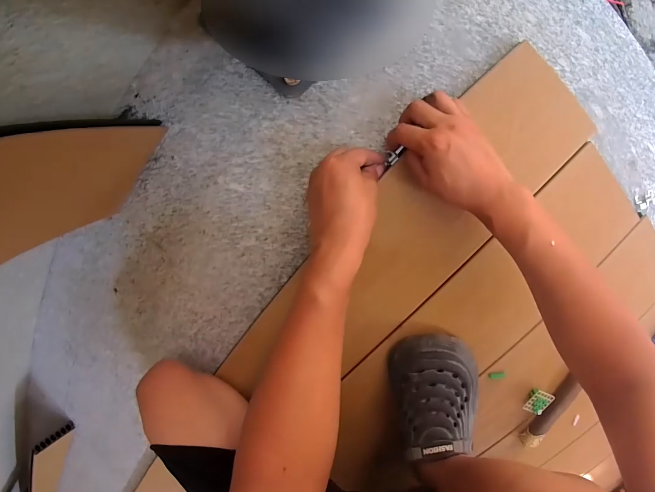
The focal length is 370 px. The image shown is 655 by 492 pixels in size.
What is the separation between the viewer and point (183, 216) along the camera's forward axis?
0.48 meters

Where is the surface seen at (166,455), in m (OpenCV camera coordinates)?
(-0.242, 0.280, 0.424)

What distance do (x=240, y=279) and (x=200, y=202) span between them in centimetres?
12.0

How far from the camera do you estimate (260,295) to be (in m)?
0.51

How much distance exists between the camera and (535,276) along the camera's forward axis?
0.32m

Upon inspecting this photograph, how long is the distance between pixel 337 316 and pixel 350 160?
15.5cm

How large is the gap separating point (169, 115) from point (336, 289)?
1.090 ft

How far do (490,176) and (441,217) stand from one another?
0.306 ft

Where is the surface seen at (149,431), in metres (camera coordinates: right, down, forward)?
(-0.271, 0.252, 0.441)

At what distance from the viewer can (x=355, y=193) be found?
0.35 m

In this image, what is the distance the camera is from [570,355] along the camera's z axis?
29.3cm

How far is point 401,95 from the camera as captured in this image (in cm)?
40.9

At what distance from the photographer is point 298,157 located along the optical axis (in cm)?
44.5

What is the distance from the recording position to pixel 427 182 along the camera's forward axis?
14.29 inches

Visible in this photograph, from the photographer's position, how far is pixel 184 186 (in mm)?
470

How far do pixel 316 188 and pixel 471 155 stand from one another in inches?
6.20

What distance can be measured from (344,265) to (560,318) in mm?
216

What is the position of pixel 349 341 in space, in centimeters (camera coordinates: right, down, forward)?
(3.0, 13.3, 50.6)
